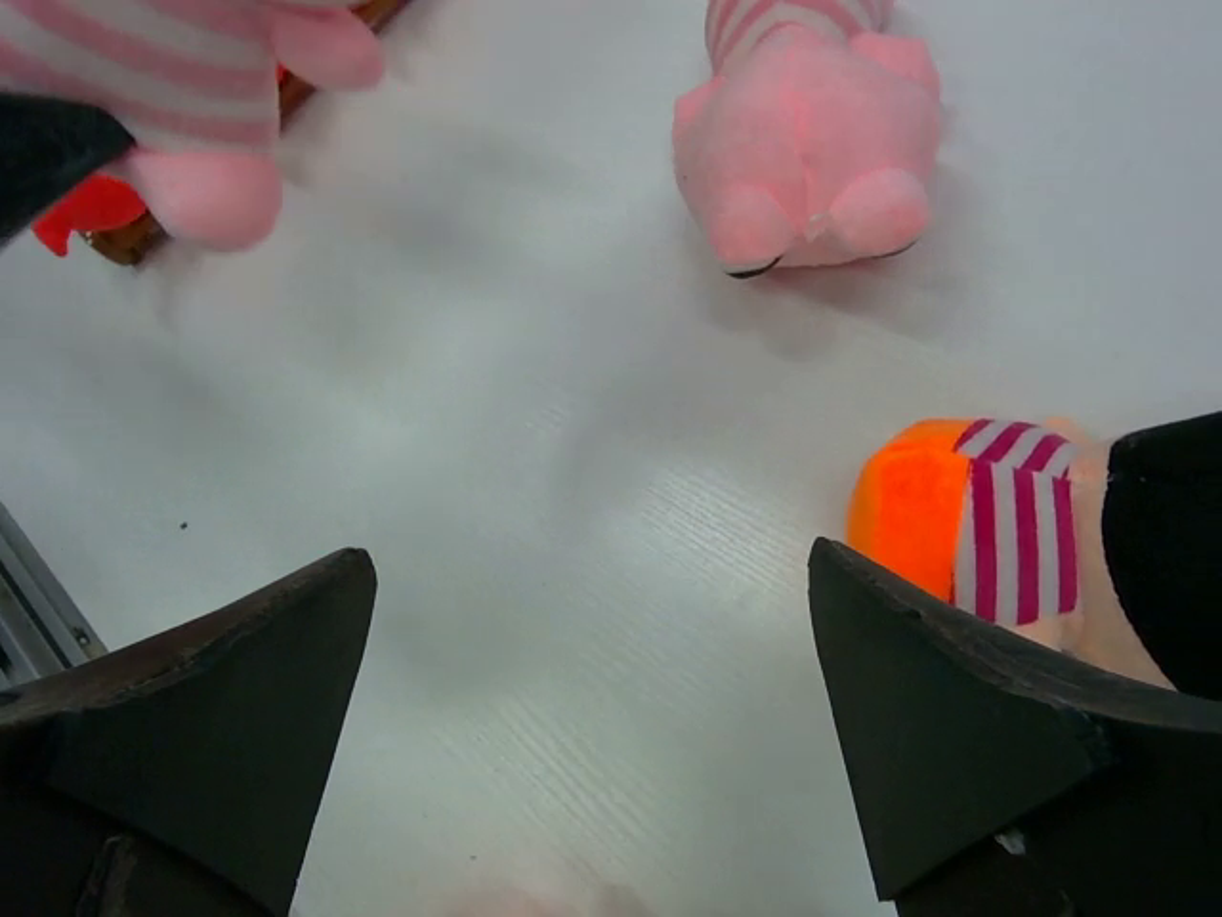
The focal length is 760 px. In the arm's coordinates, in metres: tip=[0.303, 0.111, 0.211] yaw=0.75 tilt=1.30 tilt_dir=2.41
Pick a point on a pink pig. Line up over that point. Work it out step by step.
Pink pig: pixel (808, 138)
Spot straight below the gripper: (755, 682)
Error right in the image ~ 0.054 m
Error up in the image ~ 0.193 m
Image right, in the arm's axes = (cos(yaw), sin(yaw)) = (cos(0.75), sin(0.75)) = (0.732, 0.682)
Image up, in the arm's axes = (-sin(yaw), cos(yaw)) = (-0.682, 0.732)
Move = error right * image right + error up * image up = 0.054 * (0.732, 0.682) + 0.193 * (-0.682, 0.732) = (-0.092, 0.178) m
Goal = tip + move = (0.303, 0.111) + (-0.092, 0.178) = (0.211, 0.289) m
Distance to move = sqrt((-0.092)**2 + 0.178**2) = 0.200 m
Lined up already (within 0.02 m)? 0.200 >= 0.02, so no
